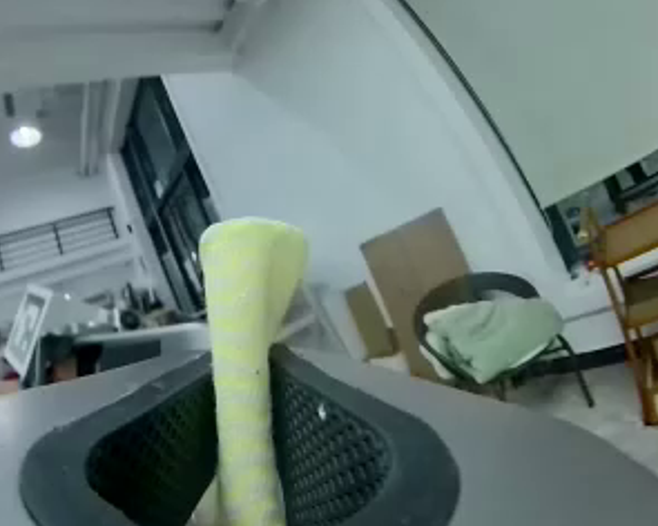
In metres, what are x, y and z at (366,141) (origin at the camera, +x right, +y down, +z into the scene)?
(0.205, -0.595, 1.635)

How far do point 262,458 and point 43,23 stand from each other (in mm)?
2178

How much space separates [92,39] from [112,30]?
14.0 centimetres

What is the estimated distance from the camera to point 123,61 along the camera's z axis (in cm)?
143.2

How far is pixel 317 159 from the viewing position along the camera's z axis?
182.3 cm

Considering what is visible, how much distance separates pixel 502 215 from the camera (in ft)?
4.713

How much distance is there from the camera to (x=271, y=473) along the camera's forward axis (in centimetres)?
10.0

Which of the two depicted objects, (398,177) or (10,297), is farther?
(10,297)

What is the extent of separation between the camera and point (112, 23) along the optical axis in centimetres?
135.2

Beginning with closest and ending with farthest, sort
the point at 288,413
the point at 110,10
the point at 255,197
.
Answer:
the point at 288,413 < the point at 110,10 < the point at 255,197

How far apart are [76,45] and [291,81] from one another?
1274 mm

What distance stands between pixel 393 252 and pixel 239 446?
161.4 centimetres

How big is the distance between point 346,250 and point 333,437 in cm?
185.2

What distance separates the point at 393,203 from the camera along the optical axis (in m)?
1.686

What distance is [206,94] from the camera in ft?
6.811

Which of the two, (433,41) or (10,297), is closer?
(433,41)

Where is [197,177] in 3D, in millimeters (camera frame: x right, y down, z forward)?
(-1031, -664, 2464)

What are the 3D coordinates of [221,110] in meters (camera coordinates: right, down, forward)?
(-0.705, -1.033, 2.046)

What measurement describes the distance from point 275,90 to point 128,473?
2.028m

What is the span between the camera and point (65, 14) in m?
1.111

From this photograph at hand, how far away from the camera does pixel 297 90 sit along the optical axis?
1712 mm

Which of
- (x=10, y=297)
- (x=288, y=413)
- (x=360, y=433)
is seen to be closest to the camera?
(x=360, y=433)

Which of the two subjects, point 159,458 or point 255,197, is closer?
point 159,458
